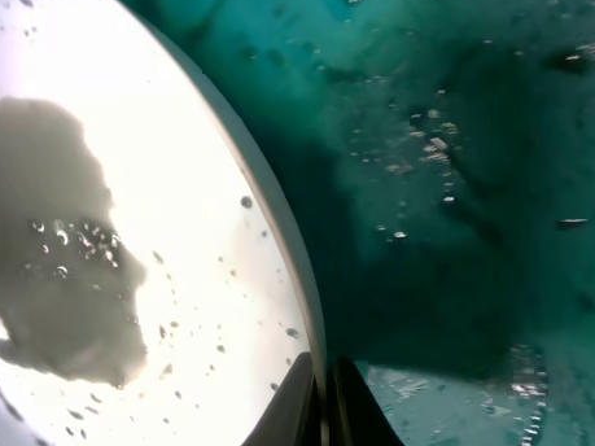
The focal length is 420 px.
Check whether the distance from the camera to the spot at <27, 49> exceeds 260 mm. (Y/N) -> N
Distance of the spot at <440, 33> from the lens? -> About 74 mm from the camera.
Where along the depth axis is the spot at <278, 77>, counting from the camera? -> Maybe 89 mm.
distance from camera to the spot at <504, 51>? -> That's 71 mm.
Work out how far the spot at <485, 219> is from the camera's viewpoint. -> 80 mm.
How much distance separates the camera from the spot at <488, 14>? -> I'd say 71 mm.
What is the depth value of the spot at <524, 434>? -> The spot at <524, 434> sits about 89 mm away.
